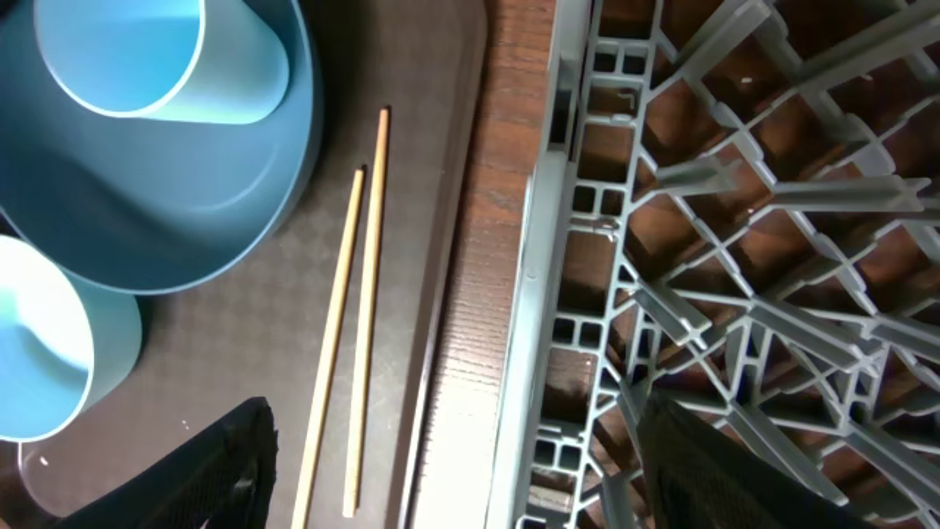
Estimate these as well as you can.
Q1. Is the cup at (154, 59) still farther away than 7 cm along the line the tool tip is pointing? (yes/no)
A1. Yes.

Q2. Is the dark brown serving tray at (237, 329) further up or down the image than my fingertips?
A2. Up.

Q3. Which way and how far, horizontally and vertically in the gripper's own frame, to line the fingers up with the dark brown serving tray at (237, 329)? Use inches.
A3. 5.6 to the left; 3.5 down

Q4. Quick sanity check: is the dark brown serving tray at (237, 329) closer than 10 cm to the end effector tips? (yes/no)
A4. No.

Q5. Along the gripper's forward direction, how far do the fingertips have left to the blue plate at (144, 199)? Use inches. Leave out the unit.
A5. 8.1

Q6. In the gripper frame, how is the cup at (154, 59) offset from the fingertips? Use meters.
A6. 0.153 to the left; 0.065 up; 0.178 forward

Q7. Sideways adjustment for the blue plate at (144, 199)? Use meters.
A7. 0.197 to the left

